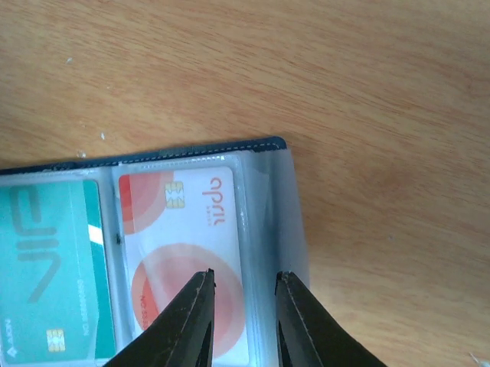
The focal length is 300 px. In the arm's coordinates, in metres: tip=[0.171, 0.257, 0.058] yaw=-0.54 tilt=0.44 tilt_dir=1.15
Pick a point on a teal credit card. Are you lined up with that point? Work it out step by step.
Teal credit card: pixel (55, 300)
Going straight down, the gripper lands at: (249, 262)
Offset right in the image ~ -0.092 m
Offset up in the image ~ -0.022 m
Image right, in the arm's axes = (cos(yaw), sin(yaw)) = (cos(-0.54), sin(-0.54)) = (0.858, -0.514)
Image up, in the arm's axes = (-sin(yaw), cos(yaw)) = (0.514, 0.858)
Move = offset right * image right + offset up * image up = -0.092 * (0.858, -0.514) + (-0.022) * (0.514, 0.858) = (-0.090, 0.028) m
Goal = tip + move = (0.171, 0.257) + (-0.090, 0.028) = (0.081, 0.285) m
Distance to move = sqrt((-0.090)**2 + 0.028**2) = 0.094 m
Lined up (within 0.02 m)? 0.094 >= 0.02, so no
